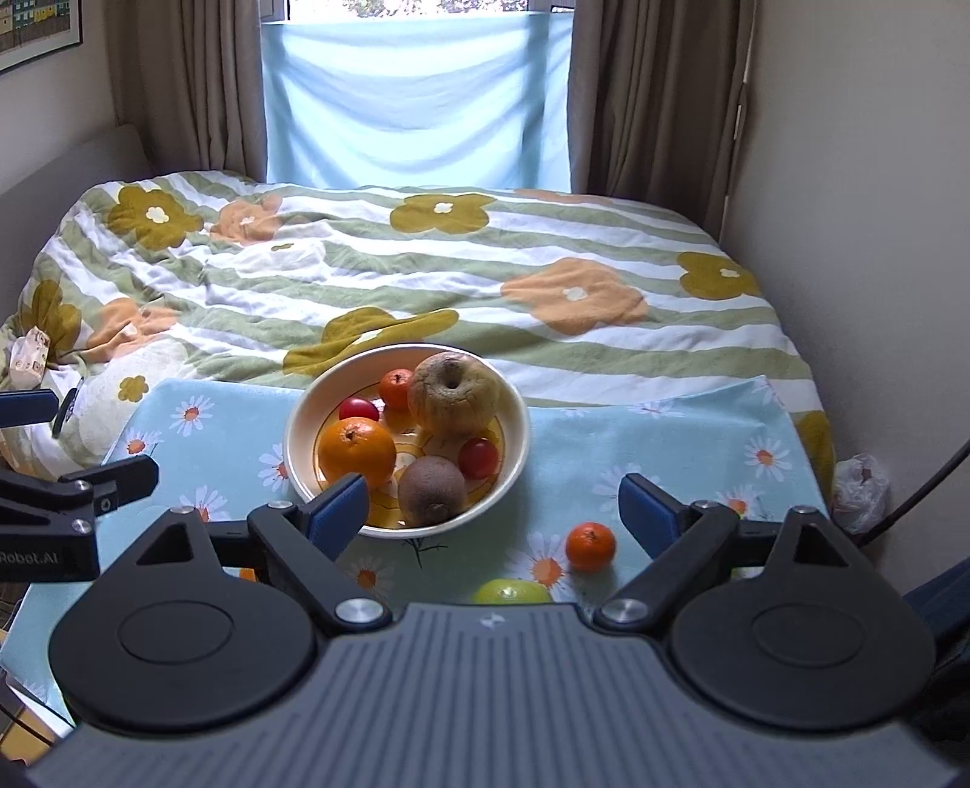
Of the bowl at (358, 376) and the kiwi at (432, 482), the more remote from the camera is the bowl.
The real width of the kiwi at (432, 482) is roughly 4.7 centimetres.
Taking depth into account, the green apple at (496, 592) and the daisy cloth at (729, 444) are 27.0 centimetres apart.
